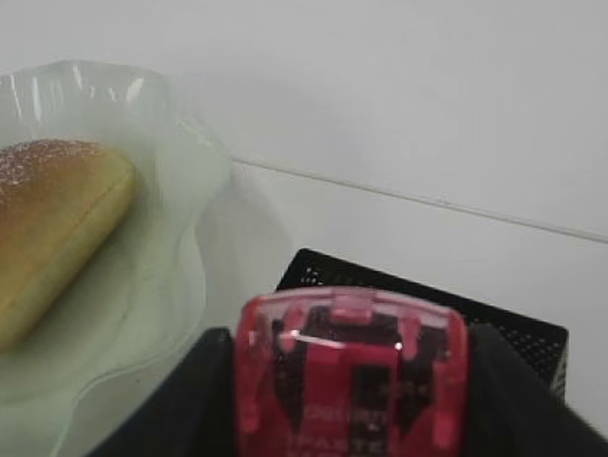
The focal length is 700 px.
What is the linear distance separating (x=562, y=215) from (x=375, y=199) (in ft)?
0.28

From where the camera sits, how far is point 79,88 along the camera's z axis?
14.40 inches

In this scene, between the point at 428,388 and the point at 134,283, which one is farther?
the point at 134,283

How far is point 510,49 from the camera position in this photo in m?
0.36

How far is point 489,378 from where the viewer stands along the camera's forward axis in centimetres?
9.7

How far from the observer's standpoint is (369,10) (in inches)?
16.14

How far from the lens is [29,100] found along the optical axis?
374 mm

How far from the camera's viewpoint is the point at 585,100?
330mm

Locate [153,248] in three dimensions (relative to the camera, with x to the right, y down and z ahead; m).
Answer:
(-0.072, 0.009, 0.344)

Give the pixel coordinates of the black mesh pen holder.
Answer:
(532,345)

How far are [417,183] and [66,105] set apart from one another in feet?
0.60

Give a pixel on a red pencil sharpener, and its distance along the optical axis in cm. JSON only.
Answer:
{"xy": [350, 427], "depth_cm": 10.8}

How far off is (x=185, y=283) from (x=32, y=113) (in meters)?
0.15

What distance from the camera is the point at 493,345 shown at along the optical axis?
0.11 meters

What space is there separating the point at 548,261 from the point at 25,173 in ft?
0.74

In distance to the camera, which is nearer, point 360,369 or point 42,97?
point 360,369

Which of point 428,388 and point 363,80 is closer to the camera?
point 428,388

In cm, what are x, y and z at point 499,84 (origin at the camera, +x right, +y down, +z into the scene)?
(9.9, -7.3, 35.1)

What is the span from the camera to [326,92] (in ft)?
1.25
